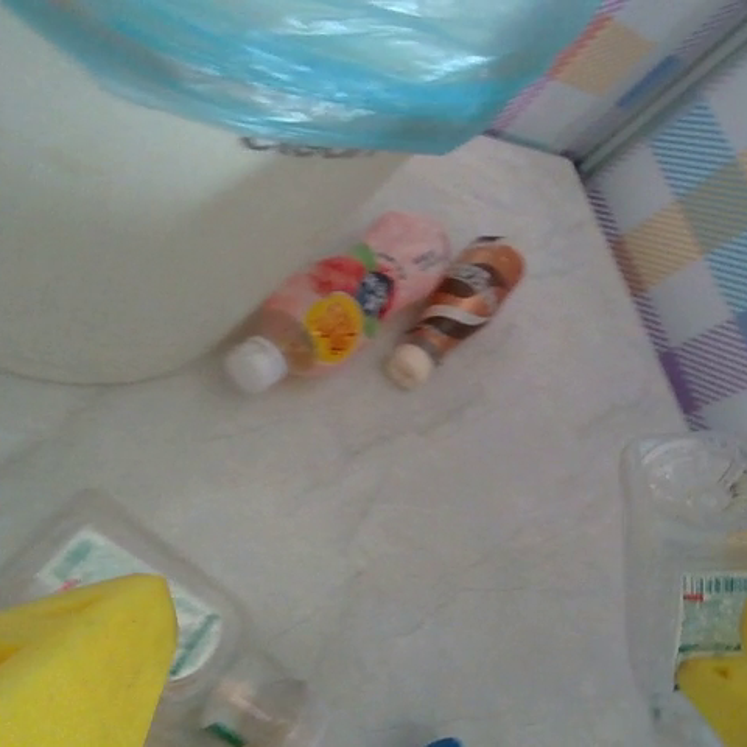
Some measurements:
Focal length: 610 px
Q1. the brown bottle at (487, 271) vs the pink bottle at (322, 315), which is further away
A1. The brown bottle

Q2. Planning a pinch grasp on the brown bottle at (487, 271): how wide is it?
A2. Around 4.3 centimetres

